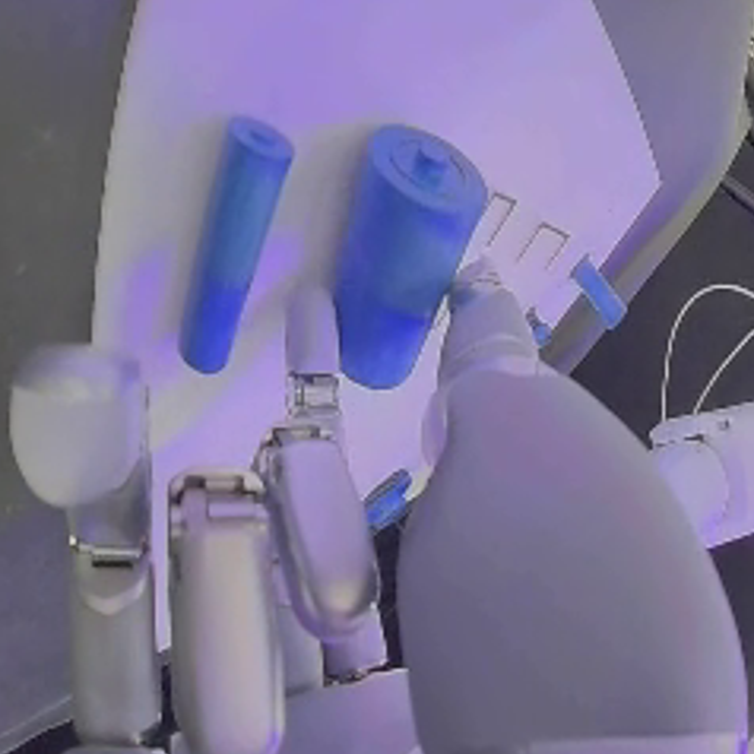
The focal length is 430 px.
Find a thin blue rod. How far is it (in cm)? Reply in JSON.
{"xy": [236, 239], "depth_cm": 8.1}
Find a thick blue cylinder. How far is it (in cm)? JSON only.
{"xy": [407, 245], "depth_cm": 10.1}
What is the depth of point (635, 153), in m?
0.22
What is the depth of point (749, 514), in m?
0.34
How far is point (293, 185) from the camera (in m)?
0.10
